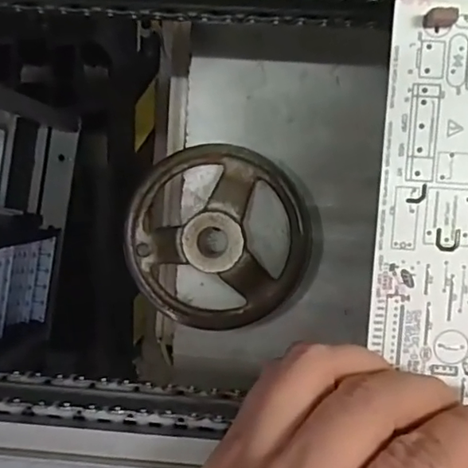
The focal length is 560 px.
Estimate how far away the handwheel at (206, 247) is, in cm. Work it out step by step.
Edge pixels: (123, 237), (312, 237)
Actual span ≈ 9.4 cm
Span in the image = 312 - 123 = 189 px
Distance = focal length · actual span / span in the image = 560 · 9.4 / 189 = 27.9 cm
